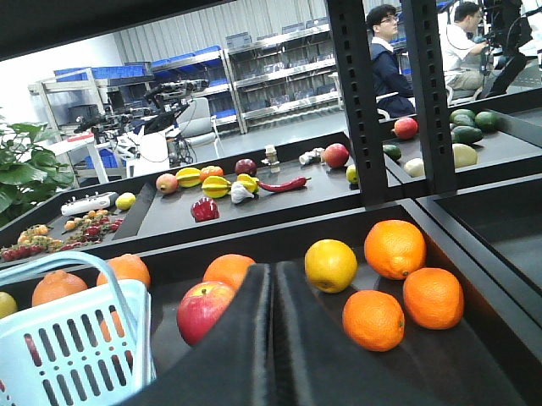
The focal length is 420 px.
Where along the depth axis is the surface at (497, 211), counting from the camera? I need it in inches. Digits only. 29.6
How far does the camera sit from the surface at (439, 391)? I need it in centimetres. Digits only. 43.6
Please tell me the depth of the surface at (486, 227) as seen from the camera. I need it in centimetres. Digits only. 75.0
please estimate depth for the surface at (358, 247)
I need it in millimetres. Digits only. 786
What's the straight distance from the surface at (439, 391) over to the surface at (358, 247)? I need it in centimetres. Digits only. 36.4
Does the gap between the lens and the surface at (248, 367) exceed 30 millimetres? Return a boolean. True
